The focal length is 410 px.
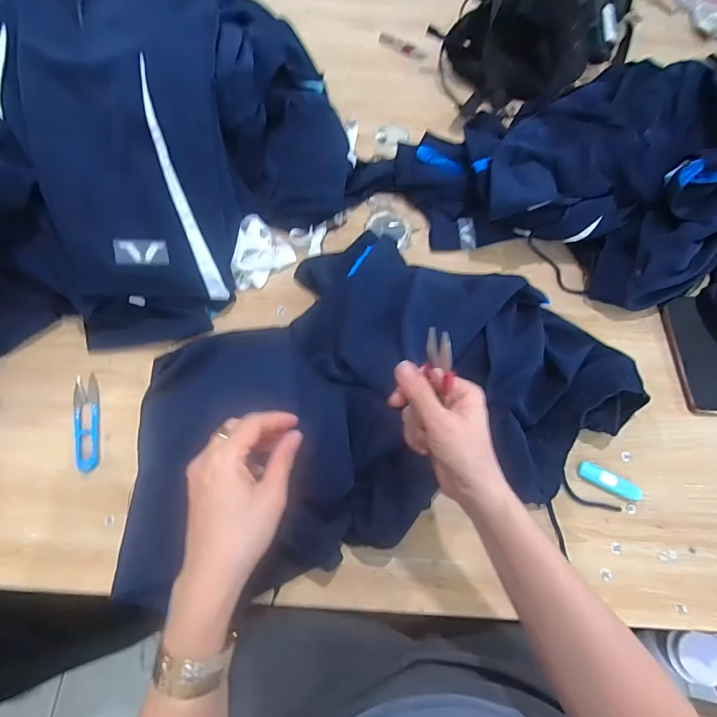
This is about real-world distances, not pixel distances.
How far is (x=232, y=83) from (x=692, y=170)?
547 mm

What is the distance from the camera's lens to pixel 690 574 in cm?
43.7

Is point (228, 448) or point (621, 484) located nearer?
point (228, 448)

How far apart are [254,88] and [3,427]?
50.2 centimetres

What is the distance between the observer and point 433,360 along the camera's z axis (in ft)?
1.069

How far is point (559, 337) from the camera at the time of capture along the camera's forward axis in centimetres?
50.1

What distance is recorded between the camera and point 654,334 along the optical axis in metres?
0.543

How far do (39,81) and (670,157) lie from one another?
725mm

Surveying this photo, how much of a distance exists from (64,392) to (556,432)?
0.592 metres

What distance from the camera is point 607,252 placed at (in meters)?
0.550

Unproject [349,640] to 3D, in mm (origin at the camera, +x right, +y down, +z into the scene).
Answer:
(-9, 283, 408)

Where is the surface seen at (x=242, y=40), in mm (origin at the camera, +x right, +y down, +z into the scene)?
(-134, -367, 471)

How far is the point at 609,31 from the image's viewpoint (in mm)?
687

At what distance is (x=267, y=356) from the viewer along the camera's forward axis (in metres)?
0.501

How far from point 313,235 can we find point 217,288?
0.166 meters

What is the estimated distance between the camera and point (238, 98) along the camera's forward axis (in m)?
0.459

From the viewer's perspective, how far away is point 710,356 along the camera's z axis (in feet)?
1.778

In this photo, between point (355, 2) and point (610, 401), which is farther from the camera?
point (355, 2)

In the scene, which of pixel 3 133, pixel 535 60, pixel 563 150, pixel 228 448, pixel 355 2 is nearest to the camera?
pixel 228 448

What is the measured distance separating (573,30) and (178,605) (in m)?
0.968

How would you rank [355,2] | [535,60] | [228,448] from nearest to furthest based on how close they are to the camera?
[228,448], [535,60], [355,2]

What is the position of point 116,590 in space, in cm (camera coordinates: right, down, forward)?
(-24.6, 23.5, 41.2)

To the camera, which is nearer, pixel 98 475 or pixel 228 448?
pixel 228 448
